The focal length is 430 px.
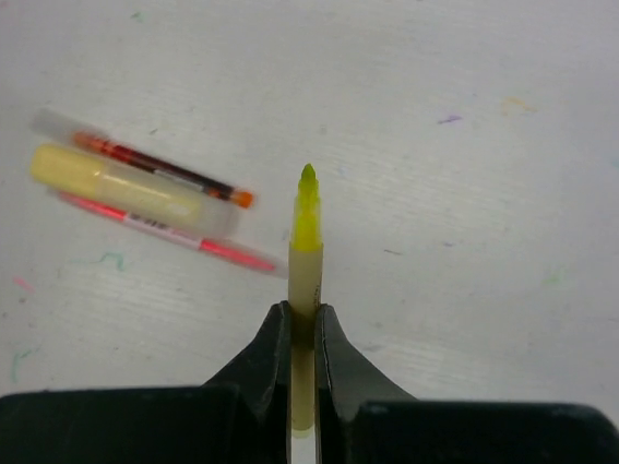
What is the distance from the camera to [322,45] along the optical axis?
250mm

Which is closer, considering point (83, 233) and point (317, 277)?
point (317, 277)

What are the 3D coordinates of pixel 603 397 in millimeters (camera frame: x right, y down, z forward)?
(170, 96, 246)

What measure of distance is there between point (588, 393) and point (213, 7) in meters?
0.316

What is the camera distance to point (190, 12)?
0.254m

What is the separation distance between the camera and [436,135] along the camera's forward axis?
0.814ft

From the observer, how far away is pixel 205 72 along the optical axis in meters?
0.254

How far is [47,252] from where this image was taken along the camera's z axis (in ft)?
0.861

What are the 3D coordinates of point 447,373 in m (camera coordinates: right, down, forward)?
(0.081, 0.083, 0.251)

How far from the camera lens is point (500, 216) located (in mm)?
247

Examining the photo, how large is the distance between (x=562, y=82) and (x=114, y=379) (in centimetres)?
31.9

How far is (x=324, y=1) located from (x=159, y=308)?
0.679 feet

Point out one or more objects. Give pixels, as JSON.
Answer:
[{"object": "yellow-green pen", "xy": [304, 238]}]

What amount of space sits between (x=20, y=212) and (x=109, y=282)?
7.2 cm

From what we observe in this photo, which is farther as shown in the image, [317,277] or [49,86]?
[49,86]

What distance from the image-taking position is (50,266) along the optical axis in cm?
26.3

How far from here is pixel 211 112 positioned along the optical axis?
0.255 metres
